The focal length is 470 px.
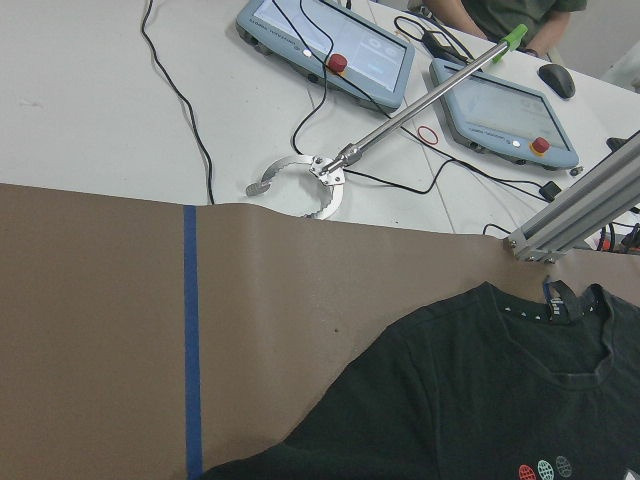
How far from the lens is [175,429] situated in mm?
306

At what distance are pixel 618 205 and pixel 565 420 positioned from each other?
0.713 feet

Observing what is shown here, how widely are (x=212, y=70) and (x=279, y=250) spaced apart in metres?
0.391

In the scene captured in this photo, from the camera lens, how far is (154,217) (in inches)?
15.15

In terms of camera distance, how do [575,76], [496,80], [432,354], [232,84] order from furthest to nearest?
1. [575,76]
2. [496,80]
3. [232,84]
4. [432,354]

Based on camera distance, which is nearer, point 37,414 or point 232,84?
point 37,414

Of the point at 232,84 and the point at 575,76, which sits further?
the point at 575,76

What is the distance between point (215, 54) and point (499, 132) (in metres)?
0.521

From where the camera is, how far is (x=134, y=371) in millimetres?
315

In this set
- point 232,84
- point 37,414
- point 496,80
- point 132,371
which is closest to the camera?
point 37,414

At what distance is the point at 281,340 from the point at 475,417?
7.20 inches

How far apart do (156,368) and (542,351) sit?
376mm

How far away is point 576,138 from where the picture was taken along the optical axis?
1052 millimetres

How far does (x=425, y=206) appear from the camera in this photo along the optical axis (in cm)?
70.7

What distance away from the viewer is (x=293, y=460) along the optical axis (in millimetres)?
311

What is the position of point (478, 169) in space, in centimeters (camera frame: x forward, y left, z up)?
(81.7, -27.7, 12.9)

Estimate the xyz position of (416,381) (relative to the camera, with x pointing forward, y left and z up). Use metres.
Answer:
(0.389, -0.080, -0.116)

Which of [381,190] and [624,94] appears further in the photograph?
[624,94]

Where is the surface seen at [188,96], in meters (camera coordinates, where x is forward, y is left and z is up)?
(0.633, 0.180, 0.199)

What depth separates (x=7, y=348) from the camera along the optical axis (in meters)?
0.293

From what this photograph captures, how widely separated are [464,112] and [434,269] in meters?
0.475

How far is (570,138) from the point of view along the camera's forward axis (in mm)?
1043

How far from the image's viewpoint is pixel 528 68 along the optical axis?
1160 mm
